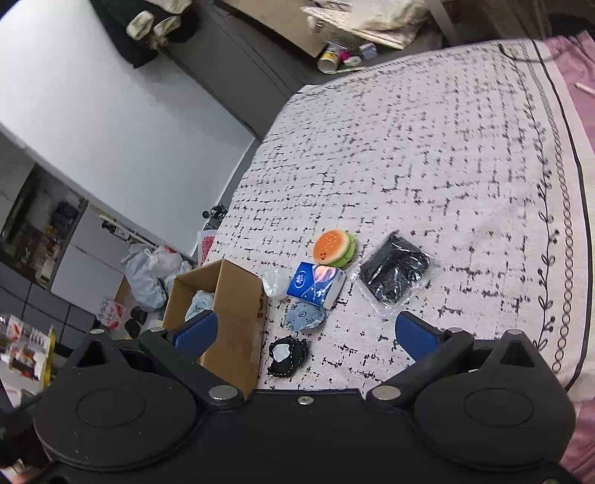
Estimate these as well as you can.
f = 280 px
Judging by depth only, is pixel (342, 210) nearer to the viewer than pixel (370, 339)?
no
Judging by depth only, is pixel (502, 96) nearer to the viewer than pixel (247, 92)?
yes
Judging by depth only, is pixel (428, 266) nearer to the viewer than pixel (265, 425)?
no
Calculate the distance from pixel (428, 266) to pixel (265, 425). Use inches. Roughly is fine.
Around 10 inches.
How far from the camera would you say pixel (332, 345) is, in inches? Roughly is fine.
It's about 12 inches away.
